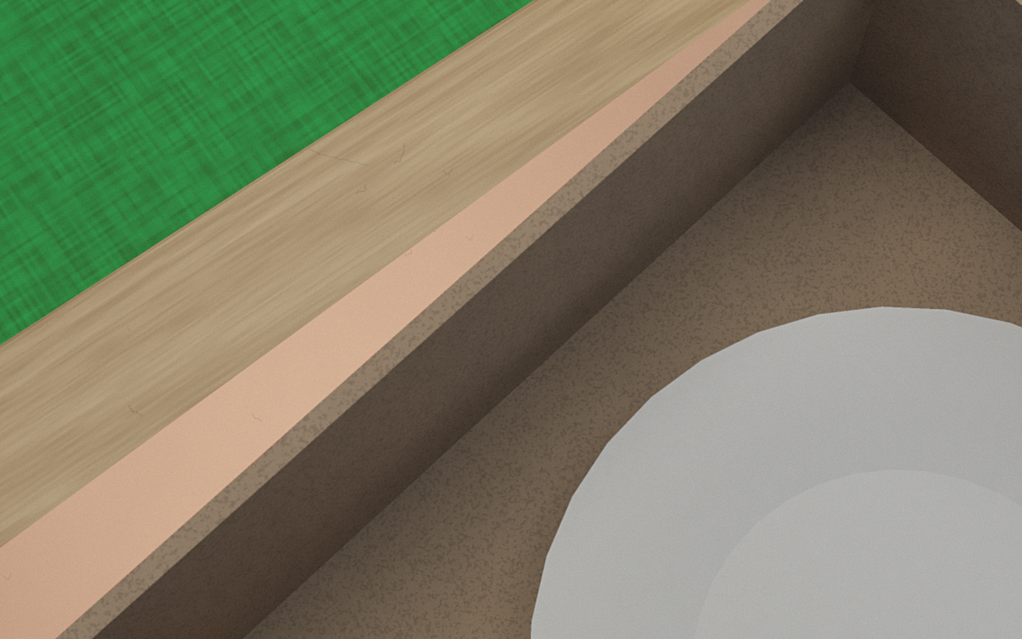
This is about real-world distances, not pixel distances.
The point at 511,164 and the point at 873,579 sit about 0.199 m from each other.
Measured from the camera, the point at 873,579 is 0.613 m away.
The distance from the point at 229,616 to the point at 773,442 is 0.191 m.
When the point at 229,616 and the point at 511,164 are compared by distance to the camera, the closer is the point at 229,616.
